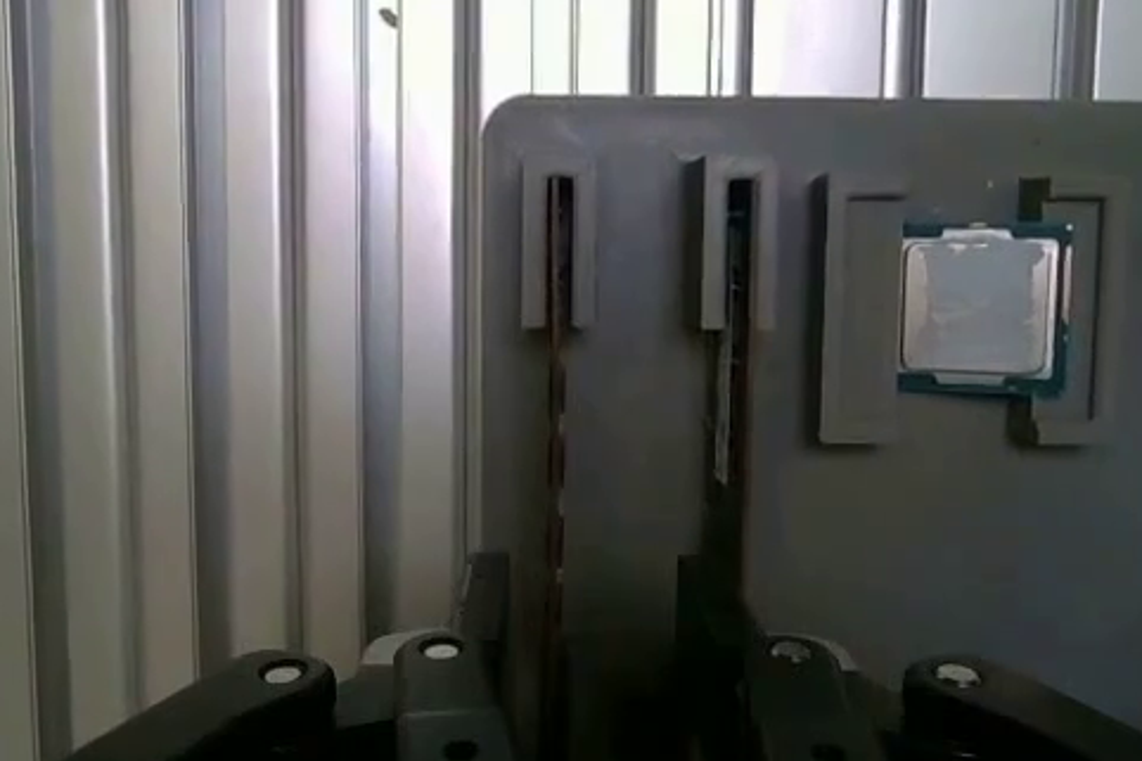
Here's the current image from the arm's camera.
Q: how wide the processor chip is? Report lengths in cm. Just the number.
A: 3
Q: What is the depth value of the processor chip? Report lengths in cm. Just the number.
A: 20
